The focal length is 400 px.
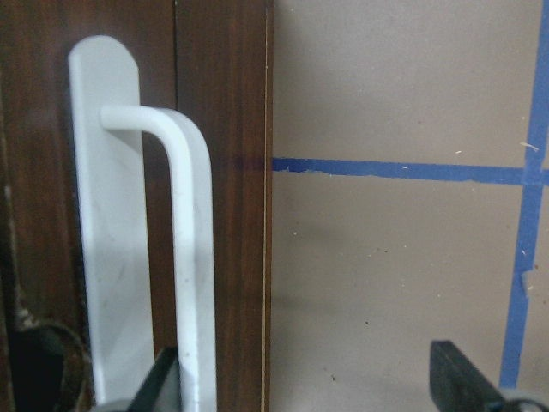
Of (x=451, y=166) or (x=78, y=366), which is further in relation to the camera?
(x=451, y=166)

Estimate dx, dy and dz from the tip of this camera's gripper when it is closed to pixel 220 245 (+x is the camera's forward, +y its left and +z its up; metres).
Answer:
(0.061, 0.043, 0.037)

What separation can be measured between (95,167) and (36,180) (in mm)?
19

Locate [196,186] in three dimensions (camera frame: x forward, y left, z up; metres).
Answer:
(0.121, 0.026, 0.005)

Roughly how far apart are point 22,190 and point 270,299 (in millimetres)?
212

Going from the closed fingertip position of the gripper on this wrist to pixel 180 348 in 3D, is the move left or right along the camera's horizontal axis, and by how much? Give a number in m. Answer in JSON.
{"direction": "left", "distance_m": 0.042}

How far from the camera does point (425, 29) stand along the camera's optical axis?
23.4cm

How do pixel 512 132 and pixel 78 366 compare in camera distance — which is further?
pixel 512 132

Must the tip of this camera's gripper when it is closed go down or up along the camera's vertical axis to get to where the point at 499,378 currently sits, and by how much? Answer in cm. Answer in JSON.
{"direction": "down", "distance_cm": 5.0}

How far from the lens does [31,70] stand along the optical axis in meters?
0.111

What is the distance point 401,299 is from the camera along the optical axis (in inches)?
10.33

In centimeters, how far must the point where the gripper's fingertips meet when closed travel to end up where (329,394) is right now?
15.6

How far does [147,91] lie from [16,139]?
2.23 inches

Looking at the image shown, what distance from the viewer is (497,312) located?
242 millimetres

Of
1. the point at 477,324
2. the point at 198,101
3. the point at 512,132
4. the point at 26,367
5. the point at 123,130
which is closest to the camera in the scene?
the point at 26,367

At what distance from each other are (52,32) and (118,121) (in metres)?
0.031

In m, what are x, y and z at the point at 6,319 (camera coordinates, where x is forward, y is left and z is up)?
(0.109, 0.076, -0.032)

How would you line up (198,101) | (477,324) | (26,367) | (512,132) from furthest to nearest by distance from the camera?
(477,324), (512,132), (198,101), (26,367)

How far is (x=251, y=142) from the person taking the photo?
0.813 feet

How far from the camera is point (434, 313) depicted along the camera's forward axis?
25.6cm

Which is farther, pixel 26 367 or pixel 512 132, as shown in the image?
pixel 512 132

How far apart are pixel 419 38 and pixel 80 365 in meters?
0.238

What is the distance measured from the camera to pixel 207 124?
0.647ft

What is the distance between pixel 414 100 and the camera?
24.2cm

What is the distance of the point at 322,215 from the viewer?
0.274 metres

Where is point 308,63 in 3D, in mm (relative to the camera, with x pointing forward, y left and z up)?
(263, -19, 93)

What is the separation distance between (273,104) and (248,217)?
0.274ft
